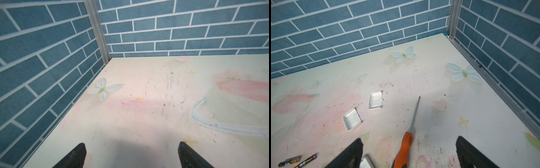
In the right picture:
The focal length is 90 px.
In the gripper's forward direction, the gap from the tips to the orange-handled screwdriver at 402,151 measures 53 millimeters.
